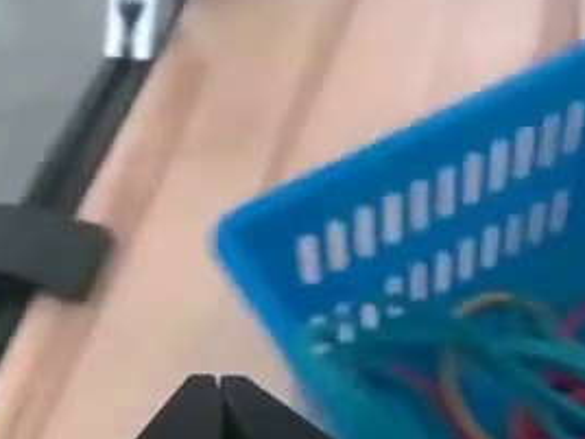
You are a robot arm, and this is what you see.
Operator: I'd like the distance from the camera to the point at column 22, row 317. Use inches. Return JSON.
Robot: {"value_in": 7.7}
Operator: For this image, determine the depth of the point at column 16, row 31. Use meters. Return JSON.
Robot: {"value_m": 1.731}
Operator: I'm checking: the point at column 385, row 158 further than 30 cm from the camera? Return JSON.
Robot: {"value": false}
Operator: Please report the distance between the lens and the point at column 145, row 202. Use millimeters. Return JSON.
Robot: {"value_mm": 223}
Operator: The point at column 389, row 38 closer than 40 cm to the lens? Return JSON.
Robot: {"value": true}
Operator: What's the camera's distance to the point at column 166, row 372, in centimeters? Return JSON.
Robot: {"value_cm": 18.3}
